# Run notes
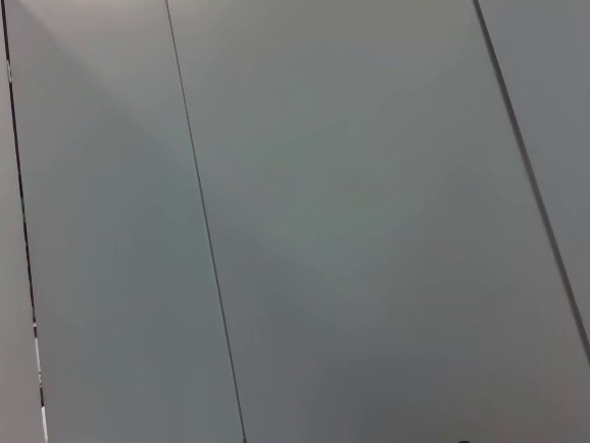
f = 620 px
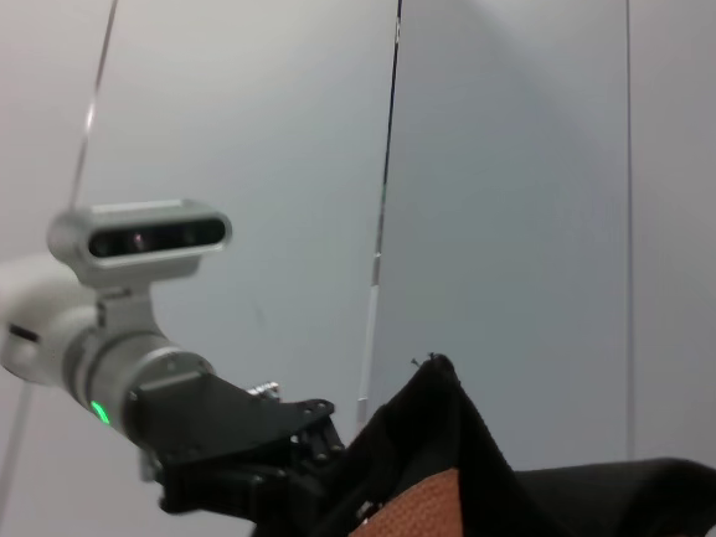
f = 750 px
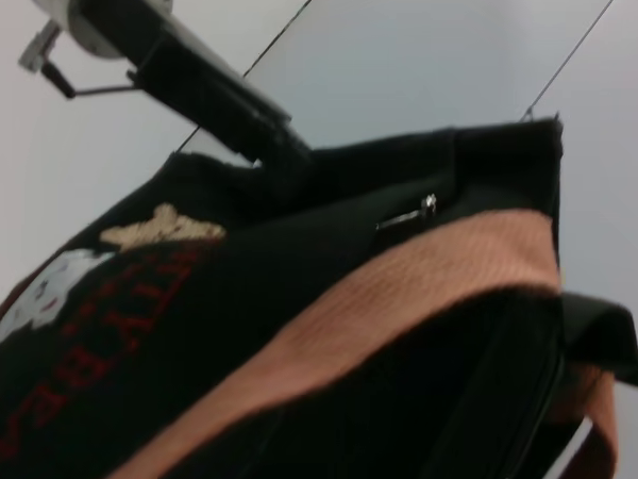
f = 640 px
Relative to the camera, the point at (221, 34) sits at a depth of 851 millimeters.
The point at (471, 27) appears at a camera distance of 791 millimeters.
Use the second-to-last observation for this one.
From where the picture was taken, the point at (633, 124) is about 721 millimeters away.
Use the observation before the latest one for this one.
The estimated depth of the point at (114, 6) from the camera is 883 millimeters.
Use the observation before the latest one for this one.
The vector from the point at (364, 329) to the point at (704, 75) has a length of 496 millimeters.
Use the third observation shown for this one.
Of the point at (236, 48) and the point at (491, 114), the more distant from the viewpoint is the point at (236, 48).
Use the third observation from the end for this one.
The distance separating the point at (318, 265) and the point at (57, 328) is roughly 482 millimeters.
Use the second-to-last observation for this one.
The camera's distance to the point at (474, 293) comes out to 844 millimeters.
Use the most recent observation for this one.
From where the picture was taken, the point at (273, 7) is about 886 millimeters away.
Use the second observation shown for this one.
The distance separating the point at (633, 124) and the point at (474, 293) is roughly 246 millimeters.
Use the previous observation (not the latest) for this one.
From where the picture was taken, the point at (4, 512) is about 735 millimeters away.
